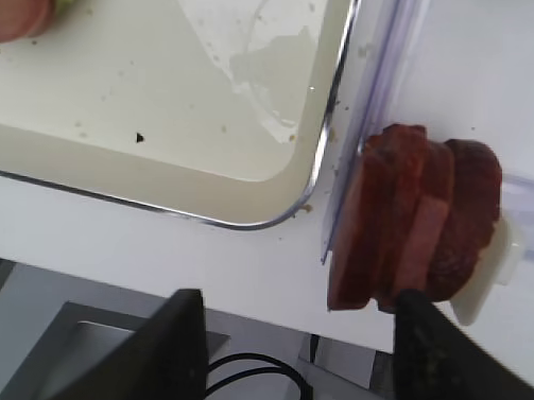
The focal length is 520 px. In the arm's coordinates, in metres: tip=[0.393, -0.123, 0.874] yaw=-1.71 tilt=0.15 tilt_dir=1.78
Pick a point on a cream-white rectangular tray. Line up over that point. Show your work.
Cream-white rectangular tray: pixel (170, 177)
Going straight down, the gripper lands at: (334, 161)
Gap right in the image ≈ -0.068 m
Gap up in the image ≈ -0.006 m
Image right, in the arm's axes = (cos(yaw), sin(yaw)) = (cos(-1.71), sin(-1.71)) = (-0.139, -0.990)
Image up, in the arm's axes = (-sin(yaw), cos(yaw)) = (0.990, -0.139)
Move = gap right * image right + gap up * image up = -0.068 * (-0.139, -0.990) + (-0.006) * (0.990, -0.139) = (0.004, 0.068) m
New position = tip + move = (0.393, -0.123) + (0.004, 0.068) = (0.397, -0.055) m
Length of the move = sqrt(0.004^2 + 0.068^2) = 0.068 m
Already lined up (within 0.02 m)? 0.068 >= 0.02, so no
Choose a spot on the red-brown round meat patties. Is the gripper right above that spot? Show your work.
Red-brown round meat patties: pixel (415, 221)
Going straight down, the gripper lands at: (334, 161)
Gap right in the image ≈ 0.028 m
Gap up in the image ≈ 0.006 m (measured in the arm's xy plane; from this camera angle, the point appears below the landing spot)
Image right, in the arm's axes = (cos(yaw), sin(yaw)) = (cos(-1.71), sin(-1.71)) = (-0.139, -0.990)
Image up, in the arm's axes = (-sin(yaw), cos(yaw)) = (0.990, -0.139)
Move = gap right * image right + gap up * image up = 0.028 * (-0.139, -0.990) + 0.006 * (0.990, -0.139) = (0.002, -0.029) m
New position = tip + move = (0.393, -0.123) + (0.002, -0.029) = (0.395, -0.152) m
Length of the move = sqrt(0.002^2 + (-0.029)^2) = 0.029 m
Lined up (within 0.02 m)? 0.029 >= 0.02, so no
